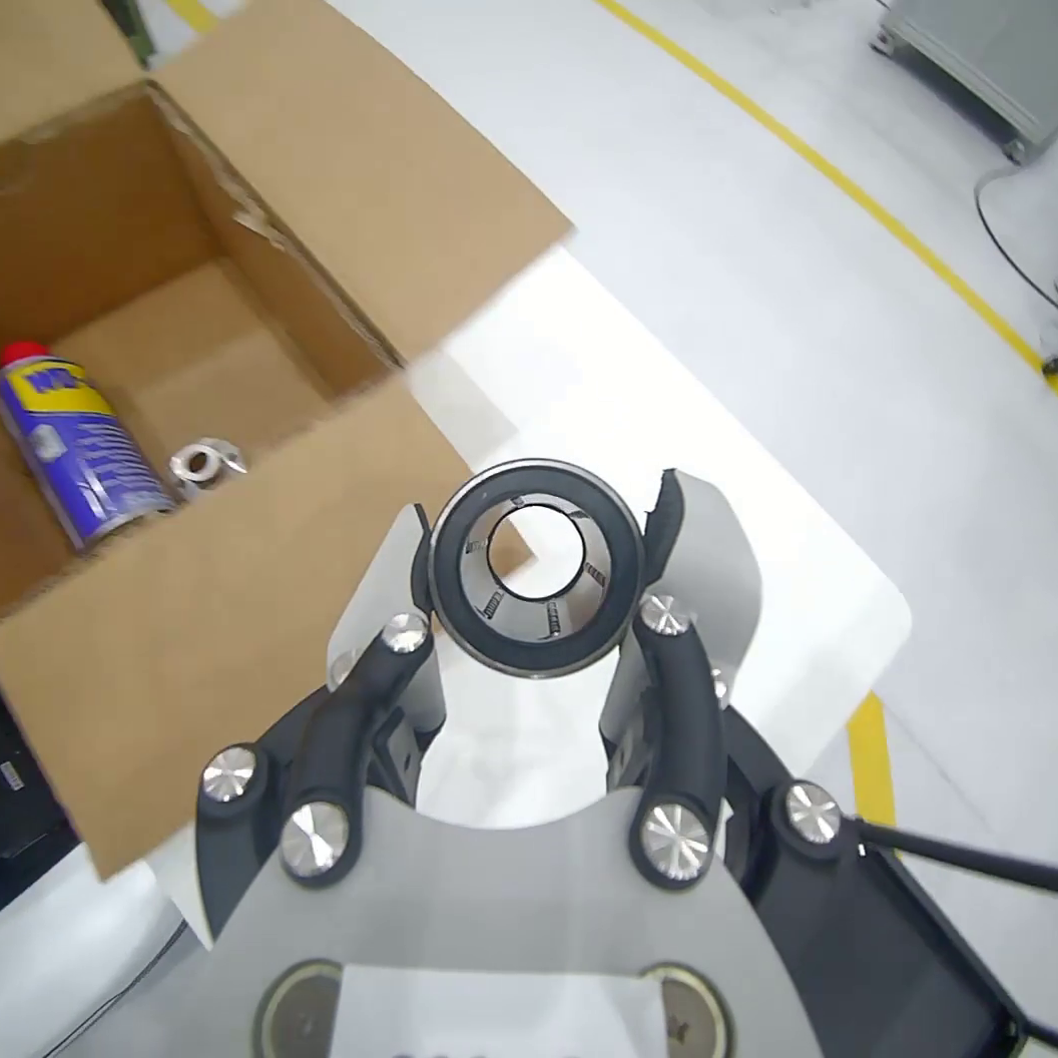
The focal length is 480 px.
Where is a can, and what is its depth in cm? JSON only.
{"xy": [90, 468], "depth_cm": 29.6}
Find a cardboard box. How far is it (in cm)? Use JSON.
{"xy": [246, 329], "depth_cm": 41.2}
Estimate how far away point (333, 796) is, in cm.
6.2
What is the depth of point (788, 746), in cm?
37.9
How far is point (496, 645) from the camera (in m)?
0.106
